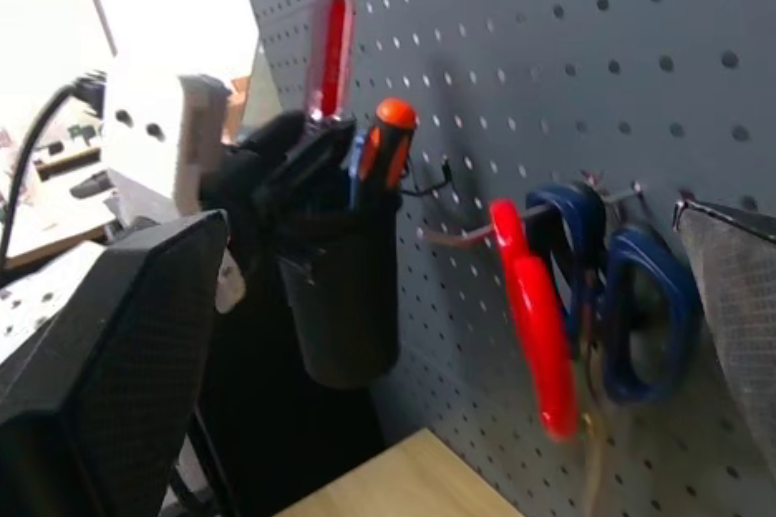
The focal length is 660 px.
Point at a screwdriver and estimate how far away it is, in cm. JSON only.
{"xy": [383, 158], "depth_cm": 34.4}
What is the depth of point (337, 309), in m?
0.366
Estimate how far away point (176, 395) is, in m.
0.081
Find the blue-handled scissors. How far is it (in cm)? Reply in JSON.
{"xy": [604, 269], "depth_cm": 24.2}
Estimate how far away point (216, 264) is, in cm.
10.0
